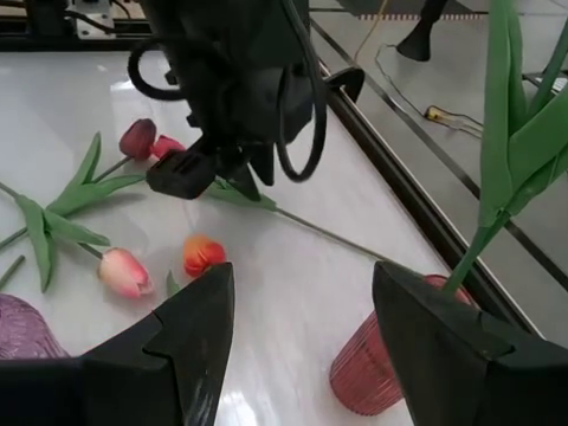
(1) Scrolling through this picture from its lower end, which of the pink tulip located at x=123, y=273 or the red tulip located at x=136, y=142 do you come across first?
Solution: the pink tulip
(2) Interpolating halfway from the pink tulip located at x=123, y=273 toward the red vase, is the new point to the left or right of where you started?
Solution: right
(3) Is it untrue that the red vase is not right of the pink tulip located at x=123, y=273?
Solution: yes
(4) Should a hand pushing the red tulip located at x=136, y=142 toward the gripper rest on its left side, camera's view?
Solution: yes
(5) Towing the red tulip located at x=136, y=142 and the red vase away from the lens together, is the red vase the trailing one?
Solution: yes
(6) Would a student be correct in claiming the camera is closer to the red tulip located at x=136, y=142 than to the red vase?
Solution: no
